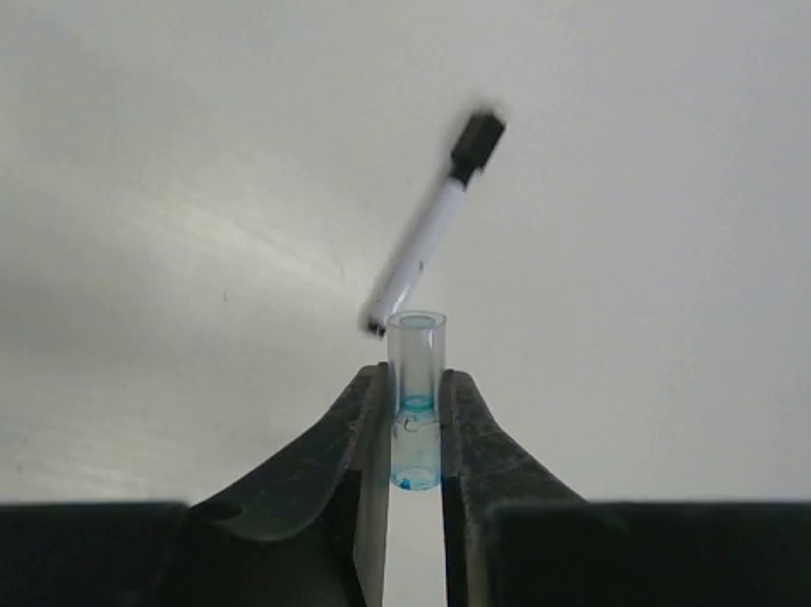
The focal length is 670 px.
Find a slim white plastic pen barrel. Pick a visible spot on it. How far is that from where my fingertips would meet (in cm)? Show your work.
Where the fingertips would meet: pixel (417, 384), depth ≈ 14.9 cm
Slim white plastic pen barrel: pixel (475, 146), depth ≈ 27.7 cm
Ahead = object depth - fingertip depth = 27.7 - 14.9 = 12.8 cm
Right of the fingertips ≈ 1.9 cm
Down from the fingertips ≈ -8.4 cm
Distance = sqrt(ahead^2 + right^2 + down^2) = sqrt(12.8^2 + 1.9^2 + (-8.4)^2) = 15.4 cm
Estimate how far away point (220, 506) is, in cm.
7.5
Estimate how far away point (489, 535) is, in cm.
3.9
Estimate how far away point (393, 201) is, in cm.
27.0
